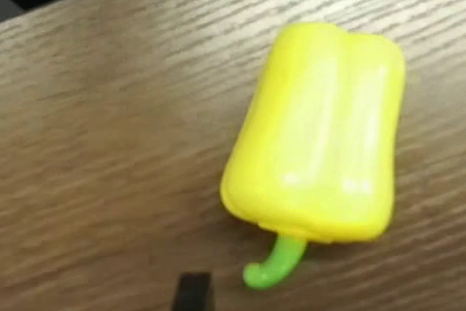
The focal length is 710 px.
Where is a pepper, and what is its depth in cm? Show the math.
Location: (317, 135)
Edge pixels: (301, 258), (322, 22)
Size in the image = √((322 - 301)² + (258 - 22)²) = 237 px
Physical size ≈ 6.9 cm
Distance from the camera = focal length · physical size / size in the image = 710 · 6.9 / 237 = 20.7 cm
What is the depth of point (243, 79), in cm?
22.8
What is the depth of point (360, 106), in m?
0.20
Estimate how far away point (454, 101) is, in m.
0.23
